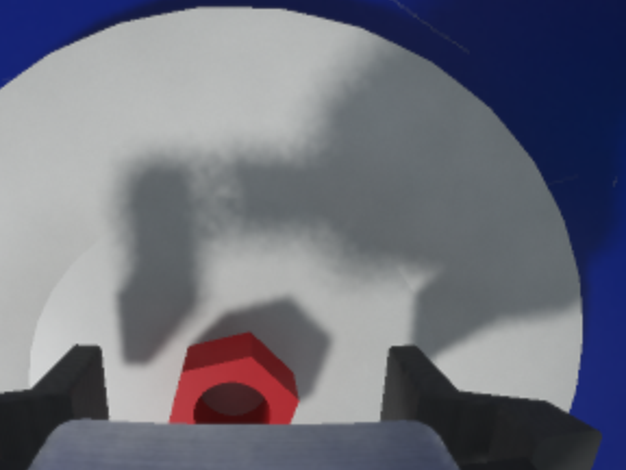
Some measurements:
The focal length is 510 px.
- depth to point [359, 203]: 13.6 centimetres
- the plate at [233, 225] to the nut at [233, 366] straight line: 3.7 centimetres
- the plate at [233, 225] depth (from camera): 13.5 centimetres
- estimated depth of the nut at [233, 366]: 12.5 centimetres
- point-to-point distance point [216, 242]–point [359, 203]: 4.0 centimetres
- point [468, 77] observed depth: 13.9 centimetres
- point [507, 72] camera depth: 14.1 centimetres
